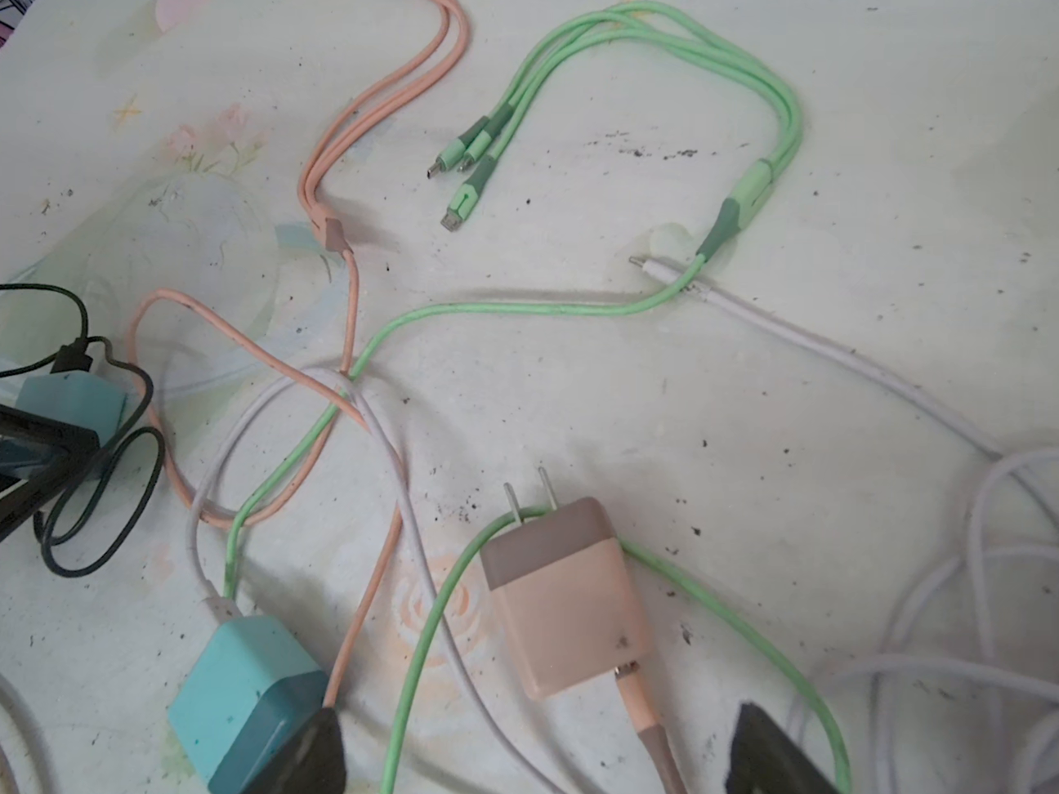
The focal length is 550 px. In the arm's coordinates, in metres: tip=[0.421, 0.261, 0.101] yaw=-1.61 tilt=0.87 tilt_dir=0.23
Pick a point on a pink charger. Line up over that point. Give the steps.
Pink charger: at (563, 609)
Where the gripper would land: (613, 693)
Gap right in the image: about -0.009 m
Gap up in the image: about 0.023 m
Image right, in the arm's axes = (cos(yaw), sin(yaw)) = (cos(-1.61), sin(-1.61)) = (-0.039, -0.999)
Image up, in the arm's axes = (-sin(yaw), cos(yaw)) = (0.999, -0.039)
Move = gap right * image right + gap up * image up = -0.009 * (-0.039, -0.999) + 0.023 * (0.999, -0.039) = (0.023, 0.008) m
New position = tip + move = (0.421, 0.261) + (0.023, 0.008) = (0.444, 0.269) m
Length of the move = sqrt(0.023^2 + 0.008^2) = 0.024 m
Lined up before moving (within 0.02 m)? 0.024 >= 0.02, so no
